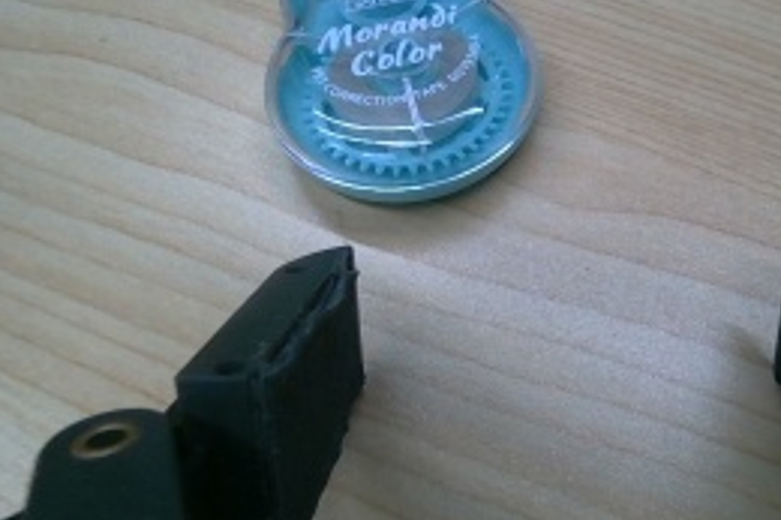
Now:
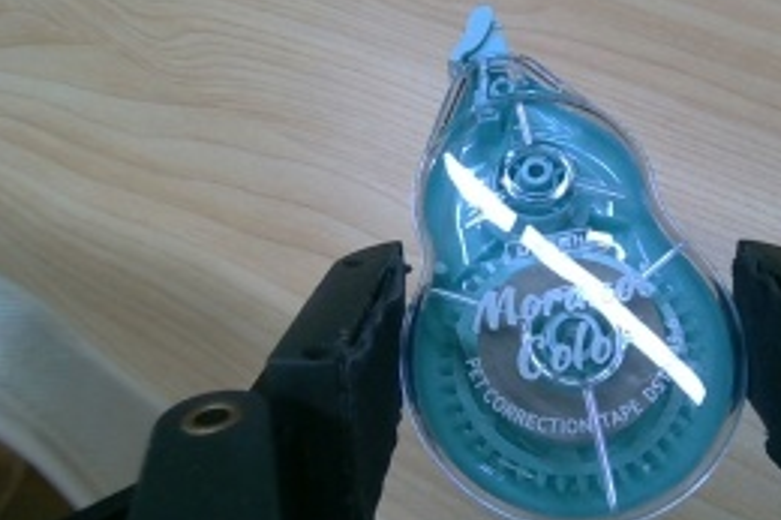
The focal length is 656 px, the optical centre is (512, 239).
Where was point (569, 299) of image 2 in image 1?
moved
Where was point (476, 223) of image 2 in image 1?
moved
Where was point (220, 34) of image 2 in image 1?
out of view
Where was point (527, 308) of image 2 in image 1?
moved
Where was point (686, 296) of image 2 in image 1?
moved
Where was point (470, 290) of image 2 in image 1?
moved
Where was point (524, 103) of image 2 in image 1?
moved
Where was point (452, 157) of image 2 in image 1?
moved
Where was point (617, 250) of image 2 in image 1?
moved
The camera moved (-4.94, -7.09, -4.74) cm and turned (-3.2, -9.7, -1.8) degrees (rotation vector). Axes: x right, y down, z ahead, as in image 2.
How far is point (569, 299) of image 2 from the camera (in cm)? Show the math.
Same point in image 1: it moved, so can't triangulate
Depth by eye ≈ 7.9 cm
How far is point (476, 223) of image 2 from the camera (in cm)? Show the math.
Same point in image 1: it moved, so can't triangulate
Depth by eye ≈ 8.6 cm
